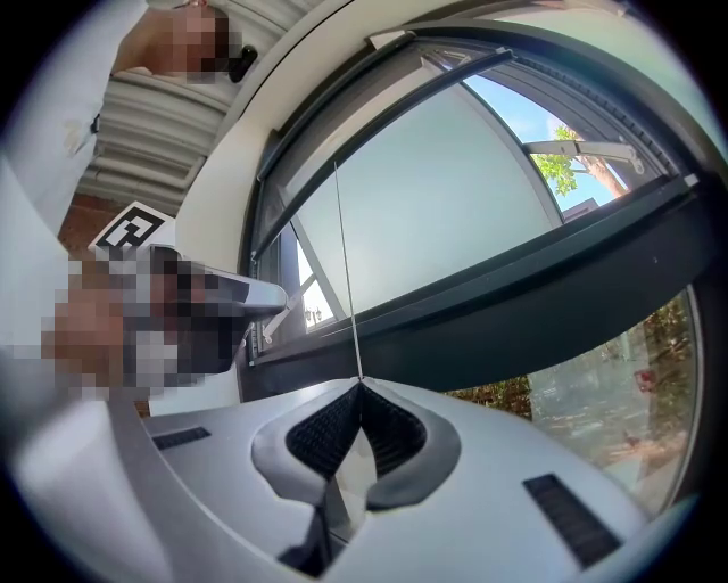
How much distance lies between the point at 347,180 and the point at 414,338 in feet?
2.043

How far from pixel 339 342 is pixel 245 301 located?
0.385 ft

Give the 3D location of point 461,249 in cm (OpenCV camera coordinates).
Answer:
(27.6, -12.0, 43.7)

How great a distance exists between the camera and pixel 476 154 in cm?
35.0

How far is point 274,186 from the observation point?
672 mm

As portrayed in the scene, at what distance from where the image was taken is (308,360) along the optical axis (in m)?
0.255

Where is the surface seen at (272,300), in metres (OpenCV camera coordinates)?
(-0.086, 0.007, 0.153)

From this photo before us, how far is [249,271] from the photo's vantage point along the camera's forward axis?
497mm

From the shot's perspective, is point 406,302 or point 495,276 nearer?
point 495,276

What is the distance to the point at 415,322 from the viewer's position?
154mm

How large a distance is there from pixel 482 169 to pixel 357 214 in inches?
16.44

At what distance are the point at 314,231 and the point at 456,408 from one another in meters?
0.746

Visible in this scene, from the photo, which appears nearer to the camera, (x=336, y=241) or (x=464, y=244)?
(x=464, y=244)

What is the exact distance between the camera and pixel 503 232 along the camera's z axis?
1.208 ft

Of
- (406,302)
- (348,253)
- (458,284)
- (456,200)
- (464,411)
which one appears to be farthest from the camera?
(348,253)

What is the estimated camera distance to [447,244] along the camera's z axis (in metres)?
0.454

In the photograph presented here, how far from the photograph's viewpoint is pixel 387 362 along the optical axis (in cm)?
17.5

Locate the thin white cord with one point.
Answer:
(346, 263)
